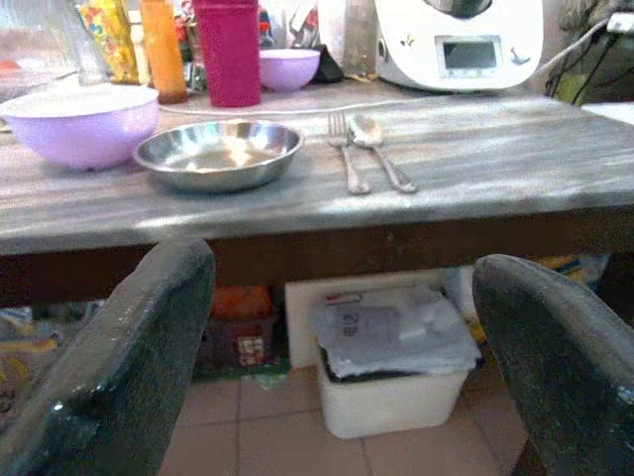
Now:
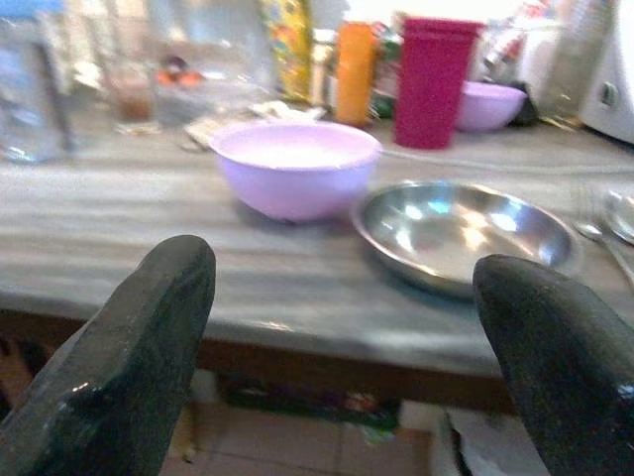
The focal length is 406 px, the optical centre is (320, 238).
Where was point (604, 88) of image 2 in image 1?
[379, 44]
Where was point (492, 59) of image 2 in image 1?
[298, 28]
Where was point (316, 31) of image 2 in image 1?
[129, 12]
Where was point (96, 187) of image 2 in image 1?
out of view
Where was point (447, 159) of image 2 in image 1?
[251, 111]
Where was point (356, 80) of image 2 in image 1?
[164, 54]
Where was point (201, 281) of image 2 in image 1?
on the gripper
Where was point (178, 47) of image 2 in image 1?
out of view
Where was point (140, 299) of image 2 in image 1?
on the gripper
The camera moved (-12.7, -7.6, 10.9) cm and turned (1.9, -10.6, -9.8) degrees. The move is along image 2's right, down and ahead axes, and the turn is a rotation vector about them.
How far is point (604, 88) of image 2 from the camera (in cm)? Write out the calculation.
In image 1: (379, 44)
Lens distortion: small
Corrected for the turn = (379, 44) rotated by (-1.9, 10.6, 9.8) degrees = (490, 70)
Shift in x = 490 − 604 = -114 px
Pixels from centre = 490 − 320 = 170 px
Depth = (focal length × move right − pixels from centre × move ahead) / shift = (406 × (-12.7) − 170 × 10.9) / (-114) = (-5156.2 − 1853) / (-114) = -7009.2 / (-114) = 61.5 cm
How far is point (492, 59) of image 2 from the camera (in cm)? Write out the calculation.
In image 1: (298, 28)
Lens distortion: small
Corrected for the turn = (298, 28) rotated by (-1.9, 10.6, 9.8) degrees = (408, 47)
Shift in x = 408 − 492 = -84 px
Pixels from centre = 408 − 320 = 88 px
Depth = (focal length × move right − pixels from centre × move ahead) / shift = (406 × (-12.7) − 88 × 10.9) / (-84) = (-5156.2 − 959.2) / (-84) = -6115.4 / (-84) = 72.8 cm
